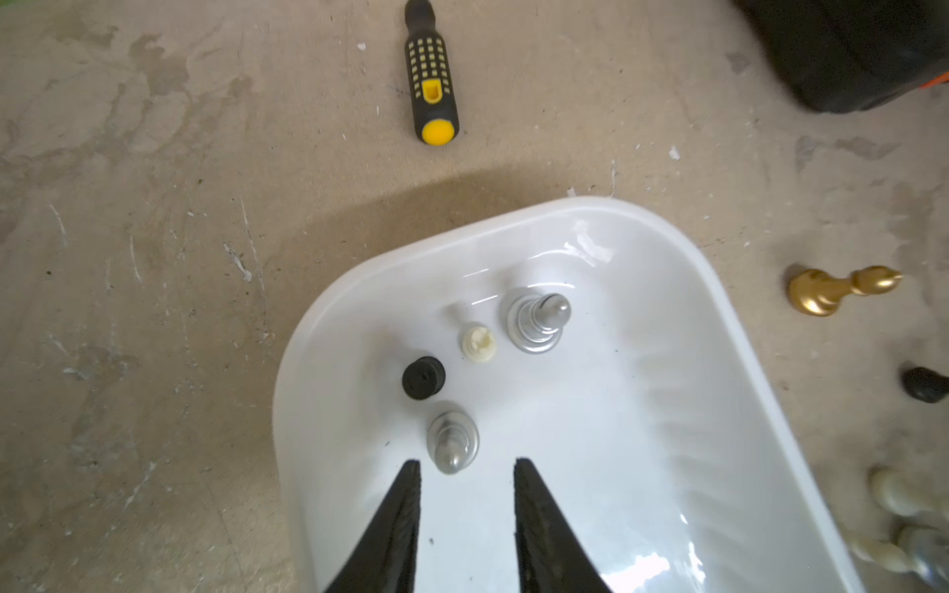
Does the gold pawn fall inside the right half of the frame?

yes

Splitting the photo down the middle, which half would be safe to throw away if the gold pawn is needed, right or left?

left

